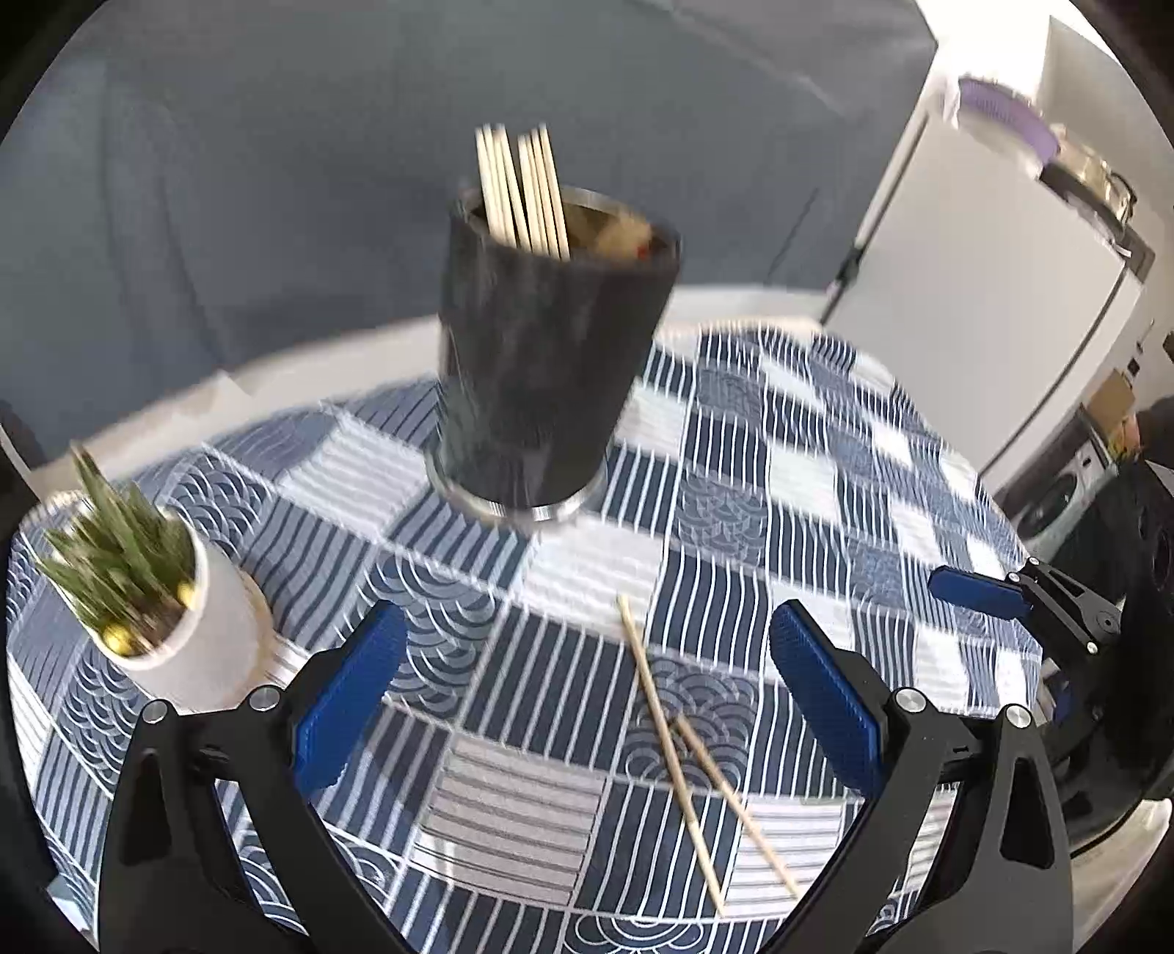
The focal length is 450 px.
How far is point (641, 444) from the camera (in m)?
0.332
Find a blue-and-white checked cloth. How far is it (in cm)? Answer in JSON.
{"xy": [503, 809], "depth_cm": 15.9}
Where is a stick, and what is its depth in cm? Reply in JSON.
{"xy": [621, 601], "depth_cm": 24.5}
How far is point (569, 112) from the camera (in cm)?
26.4
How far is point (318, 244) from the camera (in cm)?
24.4
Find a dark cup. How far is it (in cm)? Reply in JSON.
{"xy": [548, 339], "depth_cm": 17.1}
